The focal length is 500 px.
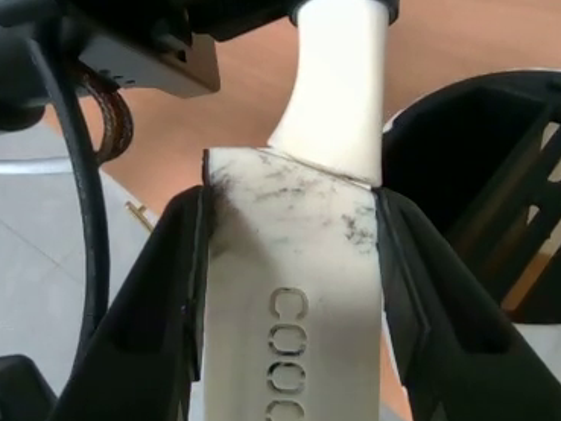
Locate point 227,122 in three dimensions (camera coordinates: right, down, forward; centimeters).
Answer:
(-6.7, -11.0, 61.9)

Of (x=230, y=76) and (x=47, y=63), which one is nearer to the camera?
(x=47, y=63)

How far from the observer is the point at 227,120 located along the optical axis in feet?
2.031

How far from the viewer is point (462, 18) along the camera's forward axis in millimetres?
595

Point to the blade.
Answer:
[288,292]

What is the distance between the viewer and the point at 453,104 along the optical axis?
26.2cm

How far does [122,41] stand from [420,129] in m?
0.160

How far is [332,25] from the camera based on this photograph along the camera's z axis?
0.593 ft

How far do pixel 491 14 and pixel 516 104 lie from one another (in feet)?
1.288

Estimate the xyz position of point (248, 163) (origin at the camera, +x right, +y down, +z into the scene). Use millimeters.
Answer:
(-10, -15, 158)

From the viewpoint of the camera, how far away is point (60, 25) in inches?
5.64

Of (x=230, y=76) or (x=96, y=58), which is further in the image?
(x=230, y=76)

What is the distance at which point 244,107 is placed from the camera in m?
0.625

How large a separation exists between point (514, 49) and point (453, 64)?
62 millimetres

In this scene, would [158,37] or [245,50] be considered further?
[245,50]

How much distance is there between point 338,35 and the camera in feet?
0.584

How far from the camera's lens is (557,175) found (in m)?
0.226

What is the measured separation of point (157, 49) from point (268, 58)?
51.6cm
